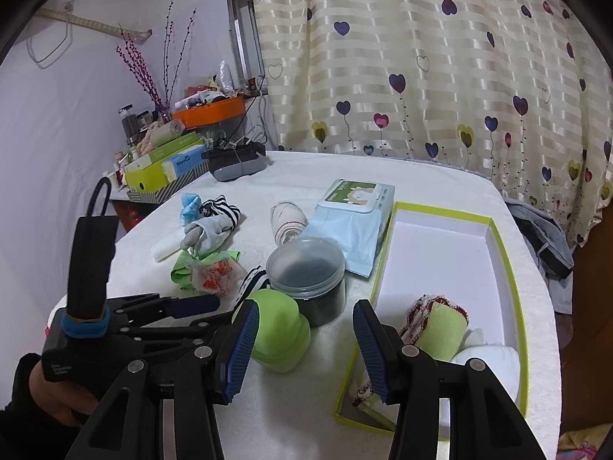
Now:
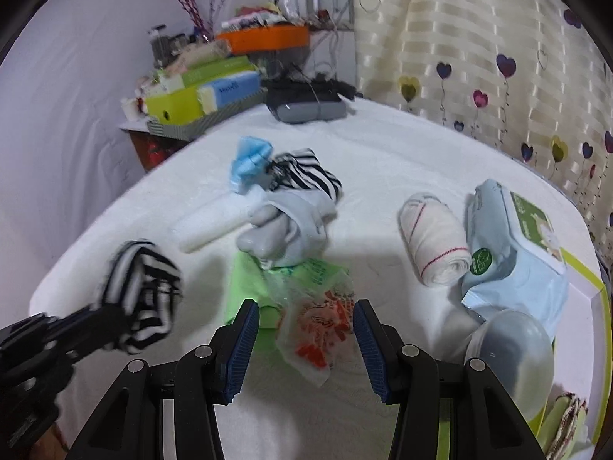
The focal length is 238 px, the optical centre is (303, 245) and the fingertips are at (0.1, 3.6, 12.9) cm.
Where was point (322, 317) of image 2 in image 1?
[211, 268]
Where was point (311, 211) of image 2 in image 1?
[213, 223]
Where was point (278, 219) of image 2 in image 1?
[195, 228]
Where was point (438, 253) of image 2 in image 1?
[278, 228]
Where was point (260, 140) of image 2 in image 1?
[192, 194]
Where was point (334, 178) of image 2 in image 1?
[235, 208]
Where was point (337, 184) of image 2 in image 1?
[237, 211]
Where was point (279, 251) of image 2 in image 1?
[198, 245]
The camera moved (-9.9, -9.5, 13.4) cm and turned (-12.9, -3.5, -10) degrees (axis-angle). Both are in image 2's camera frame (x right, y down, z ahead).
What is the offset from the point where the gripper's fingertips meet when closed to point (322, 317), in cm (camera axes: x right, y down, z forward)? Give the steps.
Match in image 1: (211, 268)
Lens distortion: small
Corrected for the turn = (211, 268) rotated by (12.9, 3.5, 10) degrees = (229, 200)
Shift in y = 200 - 317 = -117 px
Pixels from centre = 200 - 245 = -45 px
Depth = (focal length × move down - pixels from centre × move ahead) / shift = (238 × (-9.5) - (-45) × 13.4) / (-117) = (-2261 - (-603)) / (-117) = -1658 / (-117) = 14.2 cm
Right of the camera ≈ 1.1 cm
Down from the camera ≈ 4.5 cm
From the fingertips = (right, down, depth) - fingertips = (1.1, 4.5, 14.2) - (0.1, 3.6, 12.9) = (1.0, 0.9, 1.3) cm
Would closing now pinch that exact spot? maybe
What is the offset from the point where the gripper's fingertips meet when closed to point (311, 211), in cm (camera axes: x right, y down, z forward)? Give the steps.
Match in image 1: (213, 223)
Lens distortion: too large to triangulate
Depth ≈ 16.7 cm
Right of the camera = (x - centre x) × depth / focal length = (311 - 303) × 16.7 / 238 = 0.6 cm
Down from the camera = (y - centre y) × depth / focal length = (211 - 245) × 16.7 / 238 = -2.4 cm
From the fingertips = (right, down, depth) - fingertips = (0.6, -2.4, 16.7) - (0.1, 3.6, 12.9) = (0.5, -6.0, 3.8) cm
Would closing now pinch that exact spot? no
